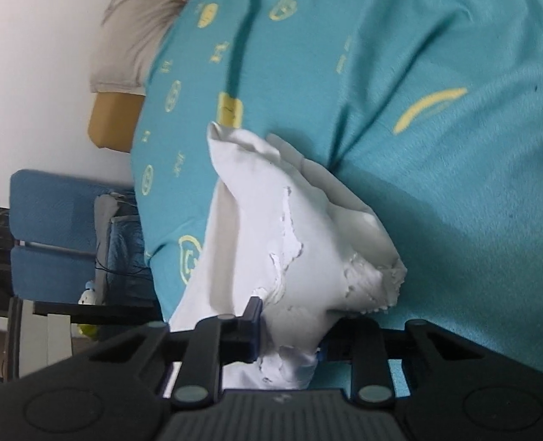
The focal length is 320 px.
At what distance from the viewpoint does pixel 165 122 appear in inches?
25.58

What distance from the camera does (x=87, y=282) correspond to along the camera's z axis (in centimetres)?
134.3

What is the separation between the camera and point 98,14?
85.5 cm

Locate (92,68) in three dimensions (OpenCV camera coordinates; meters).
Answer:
(-0.636, -0.539, 0.884)

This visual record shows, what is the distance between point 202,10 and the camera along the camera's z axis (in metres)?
0.626

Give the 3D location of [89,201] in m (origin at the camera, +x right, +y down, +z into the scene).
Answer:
(-0.825, -0.090, 1.252)

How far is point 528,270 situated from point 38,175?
153.8 centimetres

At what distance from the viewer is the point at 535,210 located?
0.354 feet

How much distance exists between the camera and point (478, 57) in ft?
0.472

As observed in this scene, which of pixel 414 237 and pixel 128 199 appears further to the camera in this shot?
pixel 128 199

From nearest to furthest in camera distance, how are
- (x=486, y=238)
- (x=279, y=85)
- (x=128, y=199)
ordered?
1. (x=486, y=238)
2. (x=279, y=85)
3. (x=128, y=199)

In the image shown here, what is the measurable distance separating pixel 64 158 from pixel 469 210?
144.0 centimetres

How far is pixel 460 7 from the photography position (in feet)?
0.519

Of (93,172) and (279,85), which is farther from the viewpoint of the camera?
(93,172)

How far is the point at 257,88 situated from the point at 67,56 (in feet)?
3.512

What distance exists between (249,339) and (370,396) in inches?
1.83

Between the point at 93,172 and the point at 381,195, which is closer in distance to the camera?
the point at 381,195

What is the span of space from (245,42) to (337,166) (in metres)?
0.304

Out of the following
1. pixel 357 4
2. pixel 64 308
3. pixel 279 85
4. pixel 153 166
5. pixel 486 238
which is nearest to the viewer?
pixel 486 238

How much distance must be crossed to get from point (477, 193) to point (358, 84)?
107 mm

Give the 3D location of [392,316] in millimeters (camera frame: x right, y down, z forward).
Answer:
(68, 54, 162)

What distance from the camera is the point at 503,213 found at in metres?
0.121

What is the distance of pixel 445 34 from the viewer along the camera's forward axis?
0.549 ft
